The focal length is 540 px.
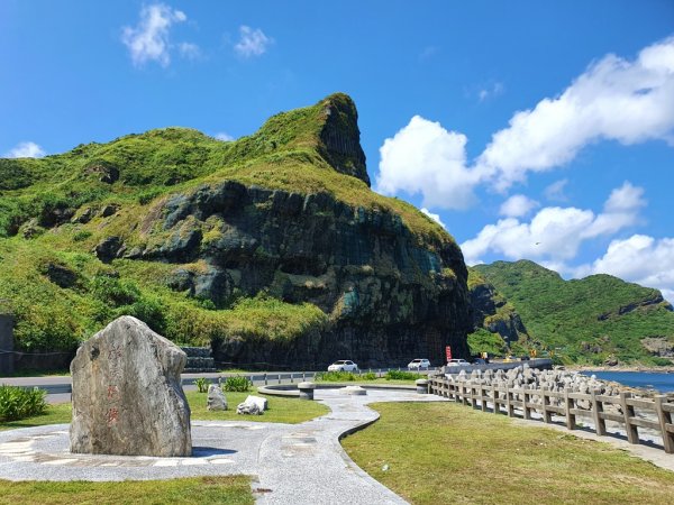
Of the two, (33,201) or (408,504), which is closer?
(408,504)

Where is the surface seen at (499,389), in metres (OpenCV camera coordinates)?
(6.07, 5.15, 20.30)

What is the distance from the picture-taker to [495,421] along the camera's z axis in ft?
56.9

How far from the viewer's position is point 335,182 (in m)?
74.1

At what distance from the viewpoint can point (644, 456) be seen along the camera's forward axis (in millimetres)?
11273

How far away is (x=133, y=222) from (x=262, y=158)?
2356 centimetres

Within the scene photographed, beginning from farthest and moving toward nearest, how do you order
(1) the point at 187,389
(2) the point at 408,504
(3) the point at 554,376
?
(3) the point at 554,376 → (1) the point at 187,389 → (2) the point at 408,504

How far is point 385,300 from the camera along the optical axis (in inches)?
2633

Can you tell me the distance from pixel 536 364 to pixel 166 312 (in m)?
54.3

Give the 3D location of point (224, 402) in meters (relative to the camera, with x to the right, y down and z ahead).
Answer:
(-3.98, 5.29, 19.14)

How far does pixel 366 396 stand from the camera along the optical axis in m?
28.6

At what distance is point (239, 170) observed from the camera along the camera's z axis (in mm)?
73250

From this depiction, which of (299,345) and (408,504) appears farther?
(299,345)

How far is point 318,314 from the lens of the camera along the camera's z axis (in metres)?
59.4

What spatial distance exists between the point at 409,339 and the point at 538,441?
2362 inches

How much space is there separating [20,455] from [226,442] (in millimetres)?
3998

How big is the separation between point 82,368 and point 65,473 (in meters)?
2.71

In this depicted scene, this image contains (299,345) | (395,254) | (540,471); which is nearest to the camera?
(540,471)

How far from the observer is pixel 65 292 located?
44500mm

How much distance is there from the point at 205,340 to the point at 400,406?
29.6m

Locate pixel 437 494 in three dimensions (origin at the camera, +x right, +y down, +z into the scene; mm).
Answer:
(1457, 3509, 7867)

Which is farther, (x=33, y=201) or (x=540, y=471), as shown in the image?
(x=33, y=201)

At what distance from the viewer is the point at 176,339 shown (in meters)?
47.2
